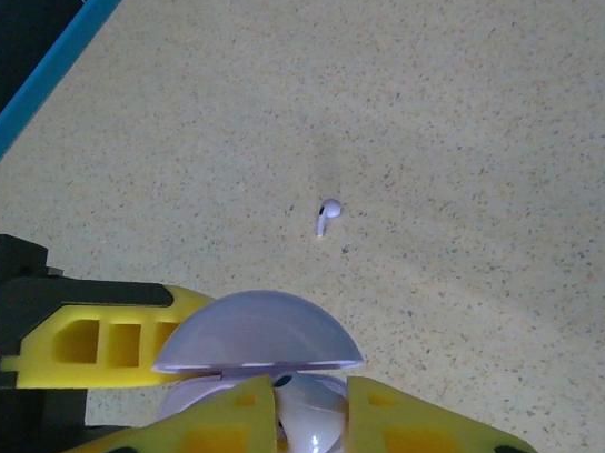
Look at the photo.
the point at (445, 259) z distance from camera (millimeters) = 324
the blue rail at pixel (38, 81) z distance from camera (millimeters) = 609
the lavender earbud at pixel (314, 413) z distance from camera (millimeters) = 78
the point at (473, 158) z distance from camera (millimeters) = 351
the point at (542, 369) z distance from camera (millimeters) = 276
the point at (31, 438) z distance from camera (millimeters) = 128
